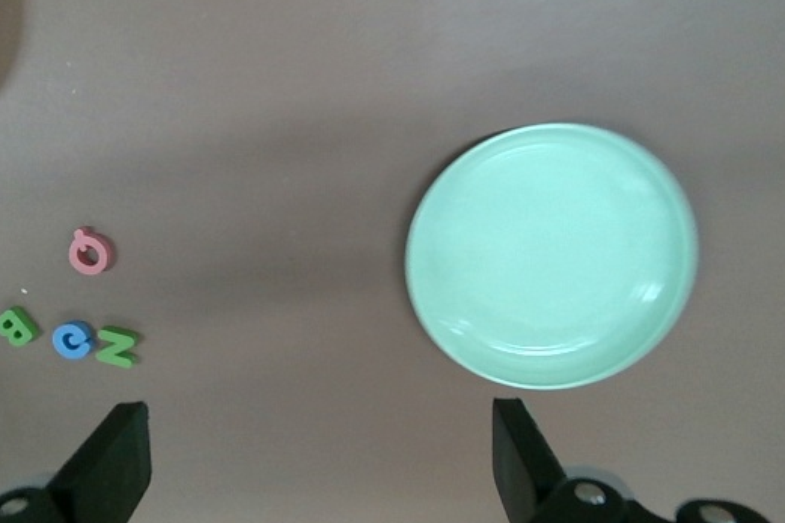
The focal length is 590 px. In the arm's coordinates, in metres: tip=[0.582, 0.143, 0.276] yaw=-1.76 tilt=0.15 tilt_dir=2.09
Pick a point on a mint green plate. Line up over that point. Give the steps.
Mint green plate: at (552, 249)
Going straight down, the gripper lands at: (384, 198)
Offset right in the image ≈ 0.124 m
Offset up in the image ≈ -0.036 m
Image right, in the arm's axes = (cos(yaw), sin(yaw)) = (cos(-1.76), sin(-1.76)) = (-0.188, -0.982)
Image up, in the arm's axes = (-sin(yaw), cos(yaw)) = (0.982, -0.188)
Move = offset right * image right + offset up * image up = 0.124 * (-0.188, -0.982) + (-0.036) * (0.982, -0.188) = (-0.059, -0.115) m
New position = tip + move = (0.582, 0.143) + (-0.059, -0.115) = (0.523, 0.028) m
Length of the move = sqrt((-0.059)^2 + (-0.115)^2) = 0.129 m
Lined up already (within 0.02 m)? 0.129 >= 0.02, so no
